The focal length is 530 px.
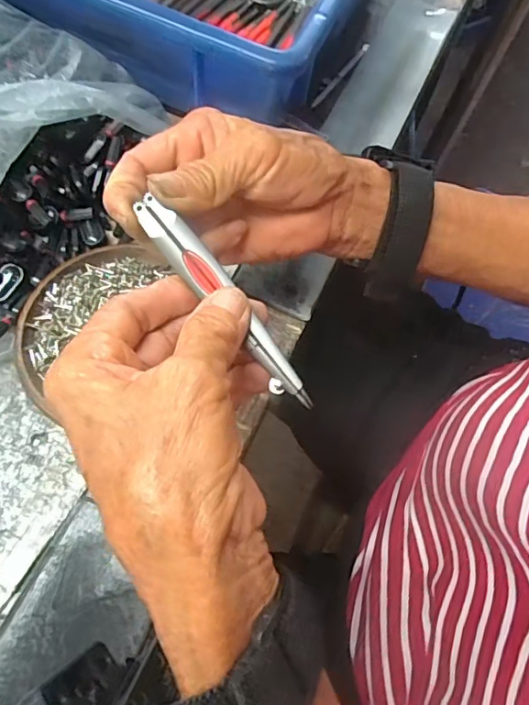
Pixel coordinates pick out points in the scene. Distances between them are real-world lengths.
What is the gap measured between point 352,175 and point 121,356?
0.145 meters

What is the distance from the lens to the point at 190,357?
0.521 ft

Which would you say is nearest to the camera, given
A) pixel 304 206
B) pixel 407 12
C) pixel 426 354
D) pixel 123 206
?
pixel 123 206

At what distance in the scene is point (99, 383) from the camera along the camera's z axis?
16.3 centimetres

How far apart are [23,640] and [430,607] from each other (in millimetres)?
189

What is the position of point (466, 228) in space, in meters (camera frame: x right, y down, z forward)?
(0.105, -0.065, 0.276)

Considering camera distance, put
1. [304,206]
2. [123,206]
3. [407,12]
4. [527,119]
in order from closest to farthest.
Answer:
[123,206], [304,206], [407,12], [527,119]

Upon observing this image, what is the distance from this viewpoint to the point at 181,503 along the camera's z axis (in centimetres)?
14.0

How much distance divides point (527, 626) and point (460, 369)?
20.8cm

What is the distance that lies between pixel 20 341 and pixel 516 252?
0.267 metres

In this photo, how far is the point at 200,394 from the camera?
0.501ft

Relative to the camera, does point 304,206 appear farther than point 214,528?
Yes

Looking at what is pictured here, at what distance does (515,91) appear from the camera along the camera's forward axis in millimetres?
1357

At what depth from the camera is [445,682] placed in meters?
0.232

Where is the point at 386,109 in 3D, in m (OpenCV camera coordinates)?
(0.091, -0.181, 0.388)

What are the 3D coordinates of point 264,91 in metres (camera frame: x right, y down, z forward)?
(0.000, -0.155, 0.306)

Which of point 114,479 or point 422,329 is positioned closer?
point 114,479

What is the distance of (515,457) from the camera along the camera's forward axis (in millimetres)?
226

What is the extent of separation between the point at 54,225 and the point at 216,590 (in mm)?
248

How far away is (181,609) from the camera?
0.453ft

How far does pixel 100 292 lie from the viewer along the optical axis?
28.7 cm

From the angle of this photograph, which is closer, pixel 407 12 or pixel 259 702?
pixel 259 702

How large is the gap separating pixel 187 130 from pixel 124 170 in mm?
35
